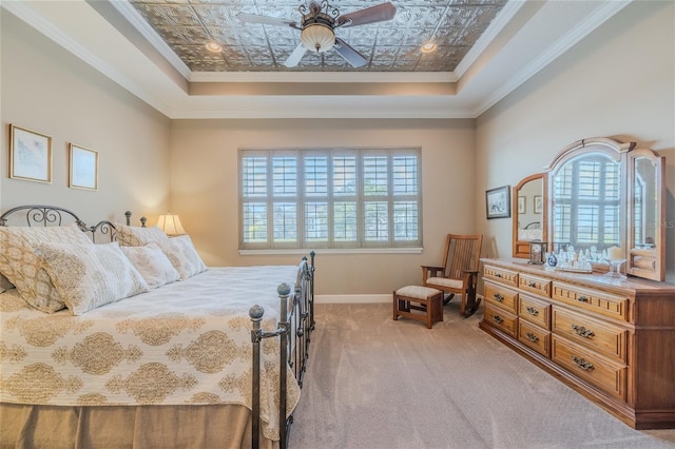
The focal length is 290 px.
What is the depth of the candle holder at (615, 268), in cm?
218.9
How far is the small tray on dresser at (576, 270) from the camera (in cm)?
242.1
